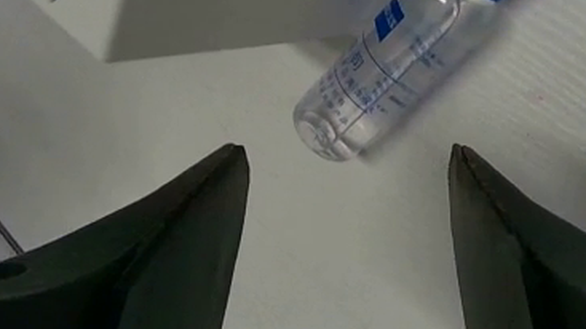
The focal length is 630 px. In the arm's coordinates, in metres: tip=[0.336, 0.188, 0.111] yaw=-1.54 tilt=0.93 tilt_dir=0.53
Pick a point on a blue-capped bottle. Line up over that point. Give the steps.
Blue-capped bottle: at (431, 26)
Spot straight below the gripper: (501, 114)
Error right in the image ≈ -0.016 m
Error up in the image ≈ 0.032 m
Image right, in the arm's axes = (cos(yaw), sin(yaw)) = (cos(-1.54), sin(-1.54)) = (0.031, -1.000)
Image up, in the arm's axes = (-sin(yaw), cos(yaw)) = (1.000, 0.031)
Move = error right * image right + error up * image up = -0.016 * (0.031, -1.000) + 0.032 * (1.000, 0.031) = (0.032, 0.017) m
New position = tip + move = (0.336, 0.188) + (0.032, 0.017) = (0.368, 0.205) m
Distance to move = sqrt(0.032^2 + 0.017^2) = 0.036 m
Lined up before the move (within 0.02 m)? 0.036 >= 0.02, so no
